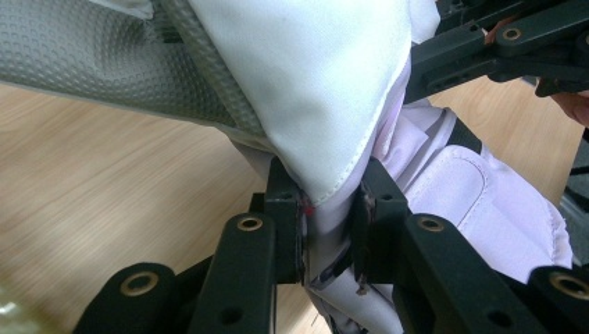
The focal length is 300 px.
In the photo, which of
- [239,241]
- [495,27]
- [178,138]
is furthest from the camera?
[178,138]

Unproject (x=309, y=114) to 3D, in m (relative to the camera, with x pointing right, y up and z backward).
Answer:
(0.004, 0.013, -0.075)

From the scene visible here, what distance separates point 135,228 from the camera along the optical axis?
217mm

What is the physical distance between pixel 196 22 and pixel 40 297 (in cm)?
21.4

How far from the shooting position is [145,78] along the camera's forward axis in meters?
0.097

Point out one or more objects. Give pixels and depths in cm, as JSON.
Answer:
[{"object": "glove", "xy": [313, 89], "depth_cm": 7.2}]

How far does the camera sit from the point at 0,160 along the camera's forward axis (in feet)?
0.699

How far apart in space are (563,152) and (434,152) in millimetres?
375

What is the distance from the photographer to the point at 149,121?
25.1cm

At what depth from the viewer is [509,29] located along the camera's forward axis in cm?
10.8

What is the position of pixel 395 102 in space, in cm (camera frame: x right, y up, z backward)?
(2.9, 1.9, -8.8)

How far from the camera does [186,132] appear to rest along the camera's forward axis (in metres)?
0.255

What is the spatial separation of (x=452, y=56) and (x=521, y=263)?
76 mm

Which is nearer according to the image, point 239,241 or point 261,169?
point 239,241

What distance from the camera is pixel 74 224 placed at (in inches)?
8.22

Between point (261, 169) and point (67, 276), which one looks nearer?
point (261, 169)

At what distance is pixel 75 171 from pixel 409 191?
23.6cm

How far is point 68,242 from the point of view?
0.669 feet
